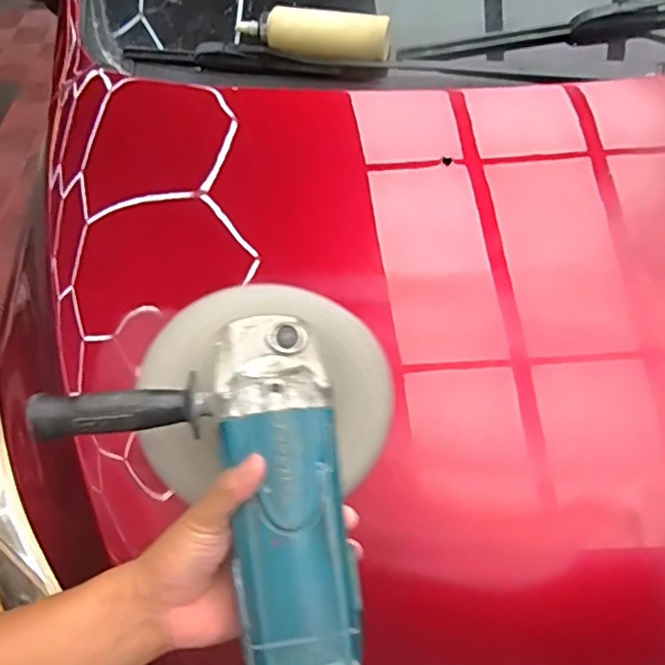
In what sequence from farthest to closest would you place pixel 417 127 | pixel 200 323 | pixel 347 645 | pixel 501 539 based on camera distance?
pixel 417 127
pixel 200 323
pixel 501 539
pixel 347 645

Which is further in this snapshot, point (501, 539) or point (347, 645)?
point (501, 539)

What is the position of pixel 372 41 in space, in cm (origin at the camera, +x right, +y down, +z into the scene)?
(5.0, -36.0, 74.5)

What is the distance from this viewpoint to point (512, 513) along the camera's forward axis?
501mm

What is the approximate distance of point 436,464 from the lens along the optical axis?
523 millimetres

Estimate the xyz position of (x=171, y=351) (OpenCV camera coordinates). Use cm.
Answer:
(-15.0, 1.8, 54.3)

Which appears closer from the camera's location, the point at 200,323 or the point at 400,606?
the point at 400,606

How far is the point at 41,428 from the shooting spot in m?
0.41

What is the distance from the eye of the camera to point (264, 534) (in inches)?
14.65

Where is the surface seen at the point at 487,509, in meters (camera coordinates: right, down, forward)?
(0.134, 0.153, 0.507)

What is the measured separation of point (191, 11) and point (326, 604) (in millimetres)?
818

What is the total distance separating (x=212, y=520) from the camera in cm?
38.1

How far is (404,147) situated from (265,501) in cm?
197.5

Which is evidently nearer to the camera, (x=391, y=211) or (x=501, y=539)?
(x=501, y=539)

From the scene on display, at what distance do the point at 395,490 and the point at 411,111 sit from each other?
184.6 cm

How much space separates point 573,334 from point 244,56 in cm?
54.2

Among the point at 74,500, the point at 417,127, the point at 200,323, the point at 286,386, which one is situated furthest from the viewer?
the point at 417,127

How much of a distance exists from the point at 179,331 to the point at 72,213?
1.298ft

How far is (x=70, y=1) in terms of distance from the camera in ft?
2.83

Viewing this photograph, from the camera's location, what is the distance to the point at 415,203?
213.5cm

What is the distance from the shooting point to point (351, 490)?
52.1 cm

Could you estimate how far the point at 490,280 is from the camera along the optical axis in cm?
60.7

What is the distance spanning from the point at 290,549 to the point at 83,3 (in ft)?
2.75
